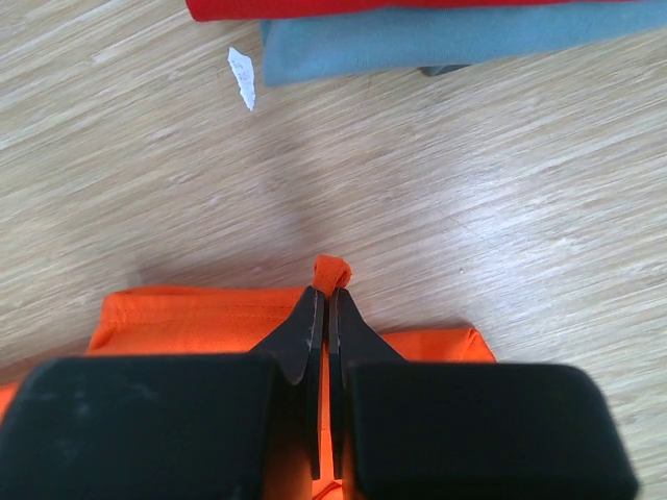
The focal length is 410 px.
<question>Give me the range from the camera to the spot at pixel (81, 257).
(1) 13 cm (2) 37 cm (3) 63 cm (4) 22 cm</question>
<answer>4</answer>
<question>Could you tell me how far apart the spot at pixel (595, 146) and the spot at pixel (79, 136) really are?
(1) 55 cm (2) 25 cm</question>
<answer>2</answer>
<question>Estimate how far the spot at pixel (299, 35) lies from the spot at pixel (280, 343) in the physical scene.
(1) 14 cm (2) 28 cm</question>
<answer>1</answer>
